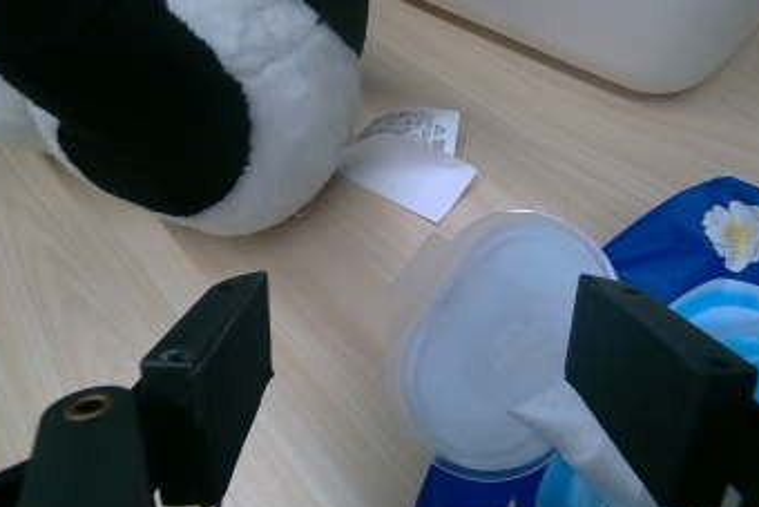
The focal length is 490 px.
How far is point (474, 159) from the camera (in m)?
0.250
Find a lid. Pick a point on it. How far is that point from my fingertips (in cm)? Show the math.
Where the fingertips would meet: at (410, 296), depth ≈ 11.2 cm
Lid: at (485, 284), depth ≈ 15.8 cm
Ahead = object depth − fingertip depth = 15.8 − 11.2 = 4.6 cm
Right of the fingertips ≈ 2.8 cm
Down from the fingertips ≈ -0.1 cm
Total distance = √(ahead² + right² + down²) = √(4.6² + 2.8² + (-0.1)²) = 5.4 cm
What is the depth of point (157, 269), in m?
0.236
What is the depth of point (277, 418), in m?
0.193
